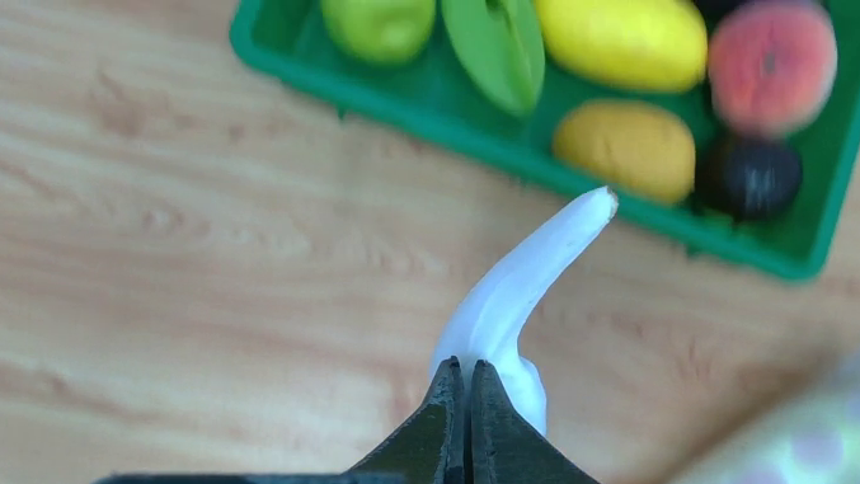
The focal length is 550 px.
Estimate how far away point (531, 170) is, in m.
0.310
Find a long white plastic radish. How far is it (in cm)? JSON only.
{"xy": [485, 324], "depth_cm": 14.5}
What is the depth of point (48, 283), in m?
0.335
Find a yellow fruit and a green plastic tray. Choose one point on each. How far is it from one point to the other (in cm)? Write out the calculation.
Yellow fruit: at (628, 43), depth ≈ 33.5 cm
Green plastic tray: at (436, 95), depth ≈ 36.8 cm
Gap across the image ≈ 12.2 cm
Depth gap = 36.8 − 33.5 = 3.3 cm
Distance = √(gap across the image² + depth gap²) = √(12.2² + 3.3²) = 12.6 cm
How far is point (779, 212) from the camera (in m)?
0.343
